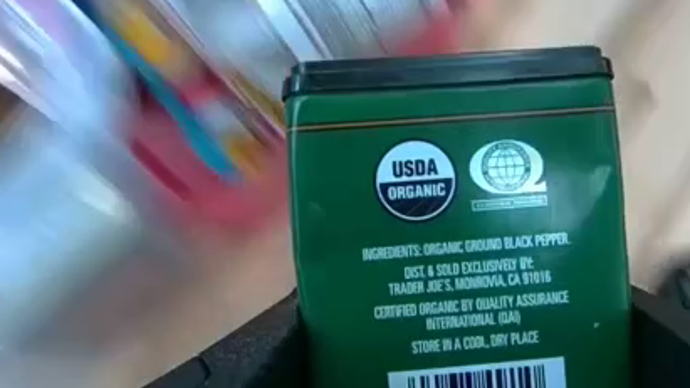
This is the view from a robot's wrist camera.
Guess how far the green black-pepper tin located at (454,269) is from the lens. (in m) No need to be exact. about 0.08 m
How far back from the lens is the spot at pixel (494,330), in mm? about 81 mm
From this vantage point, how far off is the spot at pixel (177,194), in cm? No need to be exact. about 23 cm
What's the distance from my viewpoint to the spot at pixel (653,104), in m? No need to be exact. about 0.28 m
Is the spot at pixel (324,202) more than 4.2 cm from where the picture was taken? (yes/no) yes
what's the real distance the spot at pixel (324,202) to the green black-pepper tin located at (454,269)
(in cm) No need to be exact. about 2 cm
